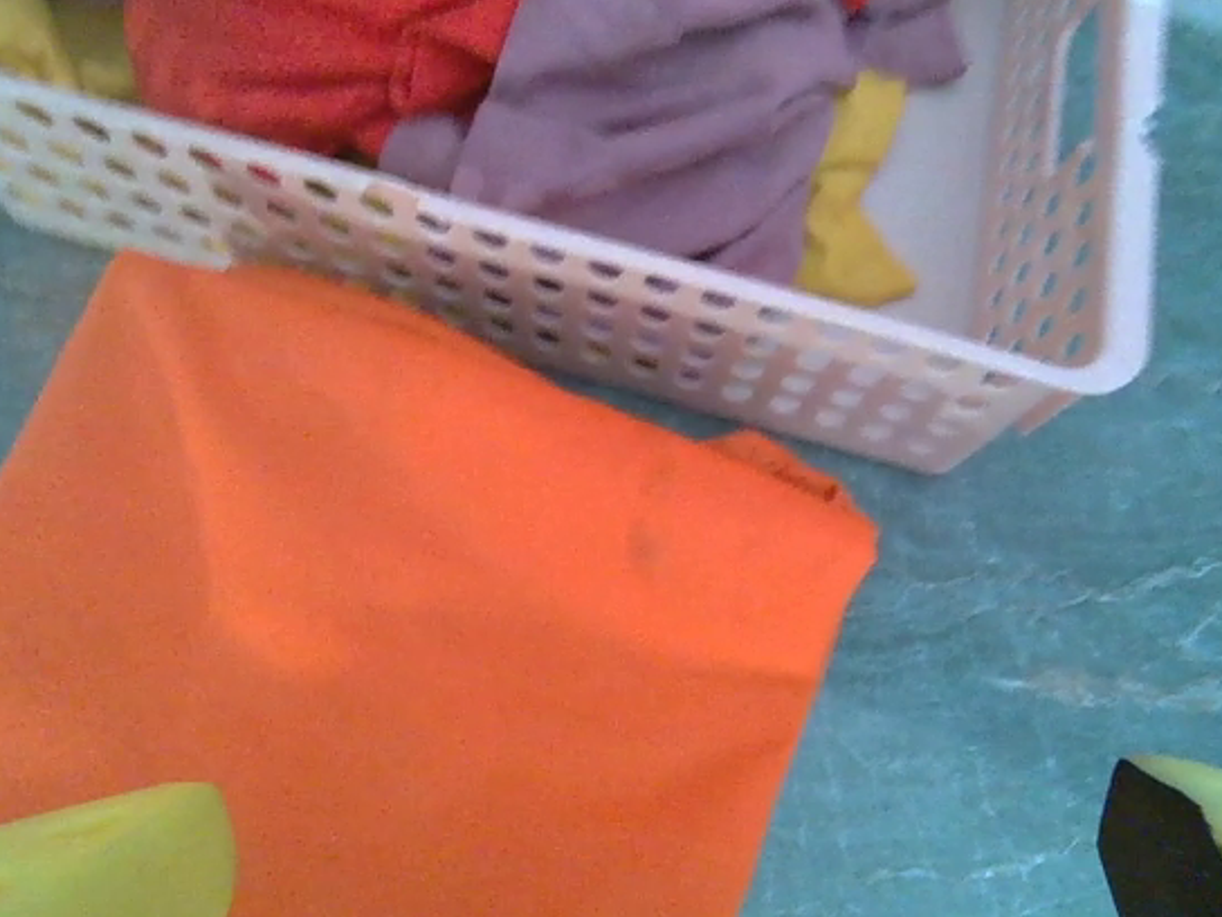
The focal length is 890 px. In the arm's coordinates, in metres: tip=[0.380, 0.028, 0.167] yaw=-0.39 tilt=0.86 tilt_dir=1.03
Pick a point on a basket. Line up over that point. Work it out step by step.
Basket: pixel (933, 385)
Spot straight below the gripper: (589, 827)
Gap right in the image ≈ 0.087 m
Gap up in the image ≈ 0.106 m
Image right, in the arm's axes = (cos(yaw), sin(yaw)) = (cos(-0.39), sin(-0.39)) = (0.925, -0.380)
Image up, in the arm's axes = (-sin(yaw), cos(yaw)) = (0.380, 0.925)
Move = gap right × image right + gap up × image up = 0.087 × (0.925, -0.380) + 0.106 × (0.380, 0.925) = (0.121, 0.065) m
New position = tip + move = (0.380, 0.028) + (0.121, 0.065) = (0.501, 0.093) m
Length of the move = √(0.121² + 0.065²) = 0.137 m
Lined up already (within 0.02 m)? 0.137 ≥ 0.02, so no
